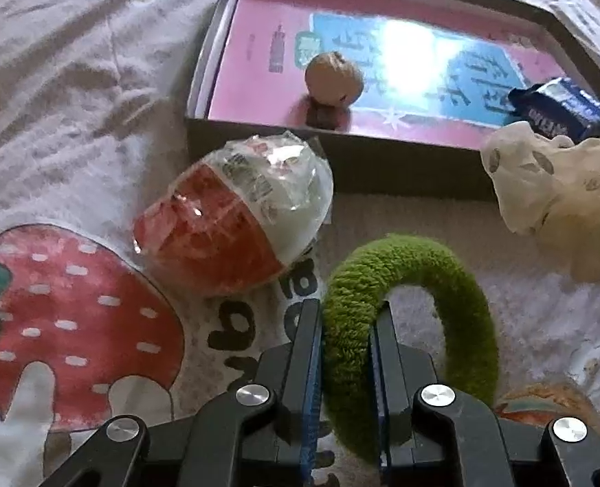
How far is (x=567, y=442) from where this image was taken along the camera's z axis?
0.194 ft

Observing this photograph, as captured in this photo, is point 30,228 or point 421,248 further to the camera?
point 30,228

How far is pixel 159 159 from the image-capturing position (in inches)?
7.85

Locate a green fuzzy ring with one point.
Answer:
[412,337]

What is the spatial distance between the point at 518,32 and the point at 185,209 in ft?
1.172

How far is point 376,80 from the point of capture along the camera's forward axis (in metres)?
0.248

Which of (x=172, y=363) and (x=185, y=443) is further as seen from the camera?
(x=172, y=363)

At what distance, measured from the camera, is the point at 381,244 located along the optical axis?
0.394 feet

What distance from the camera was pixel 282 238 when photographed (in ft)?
0.463

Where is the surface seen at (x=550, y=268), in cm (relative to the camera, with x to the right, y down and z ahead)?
(12.6, 1.5, 18.9)

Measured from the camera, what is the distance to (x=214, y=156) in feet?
0.470

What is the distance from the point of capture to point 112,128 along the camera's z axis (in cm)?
20.5

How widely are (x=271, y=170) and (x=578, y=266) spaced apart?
0.104 m

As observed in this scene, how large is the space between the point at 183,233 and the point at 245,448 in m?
0.080

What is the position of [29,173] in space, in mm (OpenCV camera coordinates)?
(-135, -31, 177)

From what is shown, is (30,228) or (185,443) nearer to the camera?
(185,443)

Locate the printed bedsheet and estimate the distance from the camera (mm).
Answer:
[14, 76], 207 mm

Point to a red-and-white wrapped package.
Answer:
(237, 224)

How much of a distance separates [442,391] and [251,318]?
95mm

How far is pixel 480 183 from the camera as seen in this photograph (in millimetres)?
197
